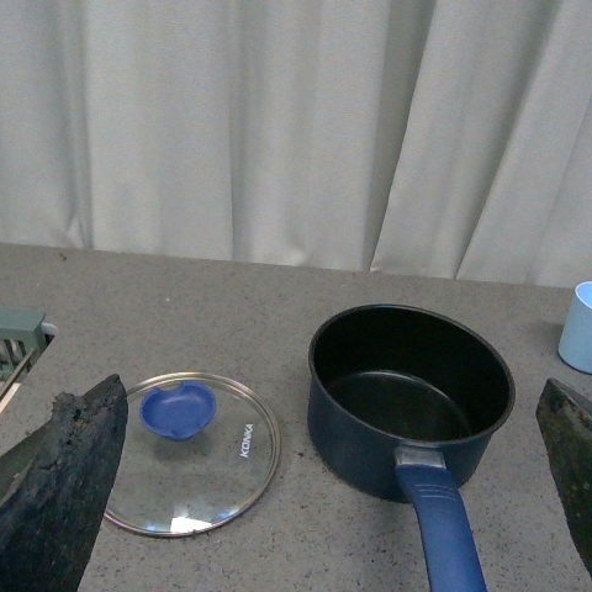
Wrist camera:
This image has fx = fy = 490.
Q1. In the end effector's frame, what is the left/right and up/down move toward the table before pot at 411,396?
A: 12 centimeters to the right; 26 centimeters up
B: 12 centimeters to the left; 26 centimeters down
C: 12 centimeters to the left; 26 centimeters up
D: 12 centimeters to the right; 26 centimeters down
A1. D

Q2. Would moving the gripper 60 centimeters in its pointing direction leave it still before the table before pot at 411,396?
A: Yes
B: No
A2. B

